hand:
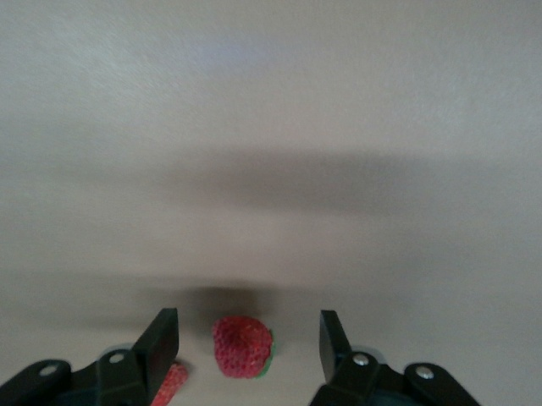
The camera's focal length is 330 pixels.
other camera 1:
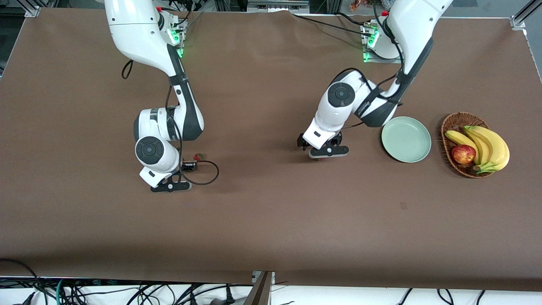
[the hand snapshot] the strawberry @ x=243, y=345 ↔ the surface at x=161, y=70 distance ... 14.1cm
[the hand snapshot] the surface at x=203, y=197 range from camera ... 17.0cm
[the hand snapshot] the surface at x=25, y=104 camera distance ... 15.1cm
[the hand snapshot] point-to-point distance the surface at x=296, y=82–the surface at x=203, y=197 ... 7.4cm
